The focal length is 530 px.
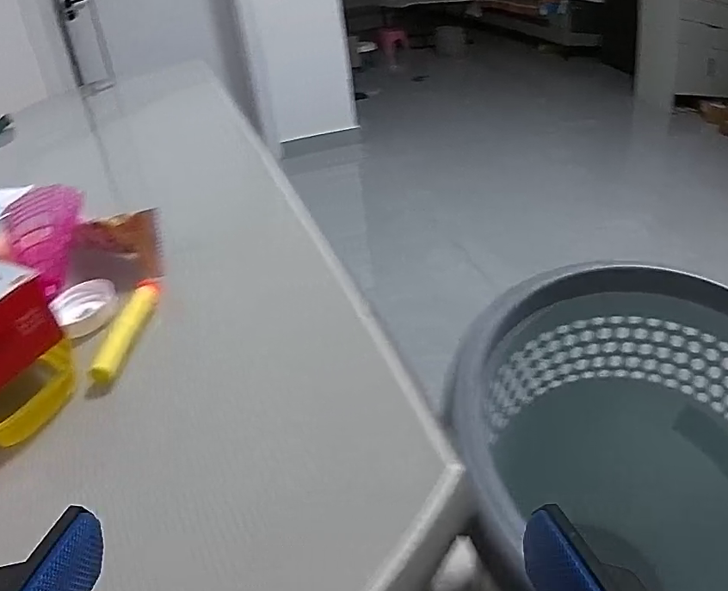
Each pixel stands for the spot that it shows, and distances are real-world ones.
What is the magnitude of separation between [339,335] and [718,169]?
278.5 cm

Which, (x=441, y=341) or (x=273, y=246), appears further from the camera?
(x=441, y=341)

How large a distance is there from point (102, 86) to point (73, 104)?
0.113m

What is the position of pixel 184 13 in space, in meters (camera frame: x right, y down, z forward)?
(-0.793, -1.367, 2.147)

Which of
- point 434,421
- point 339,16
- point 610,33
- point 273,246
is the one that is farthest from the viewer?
point 610,33

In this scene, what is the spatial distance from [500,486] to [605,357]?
0.635 feet

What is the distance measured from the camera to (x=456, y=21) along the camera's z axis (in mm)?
4657

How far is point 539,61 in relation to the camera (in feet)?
12.570

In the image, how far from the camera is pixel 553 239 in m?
1.689

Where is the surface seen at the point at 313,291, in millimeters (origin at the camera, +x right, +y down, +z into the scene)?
(-26, -2, 275)

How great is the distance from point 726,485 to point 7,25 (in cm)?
245.1

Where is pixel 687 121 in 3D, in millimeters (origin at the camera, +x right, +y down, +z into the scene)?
(2055, -1173, 2784)

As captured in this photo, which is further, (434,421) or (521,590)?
(434,421)

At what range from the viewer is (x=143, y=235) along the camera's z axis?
284 mm

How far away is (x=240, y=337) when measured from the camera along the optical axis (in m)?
0.250

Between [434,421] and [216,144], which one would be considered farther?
[216,144]

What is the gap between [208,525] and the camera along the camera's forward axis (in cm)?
16.8

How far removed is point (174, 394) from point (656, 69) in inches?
144.81

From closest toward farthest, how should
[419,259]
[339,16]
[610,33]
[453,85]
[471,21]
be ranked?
[419,259]
[339,16]
[453,85]
[610,33]
[471,21]

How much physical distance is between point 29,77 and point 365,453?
2.324 meters

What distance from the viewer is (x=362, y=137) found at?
2546 millimetres

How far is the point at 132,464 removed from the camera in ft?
0.629

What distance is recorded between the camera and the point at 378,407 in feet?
0.683
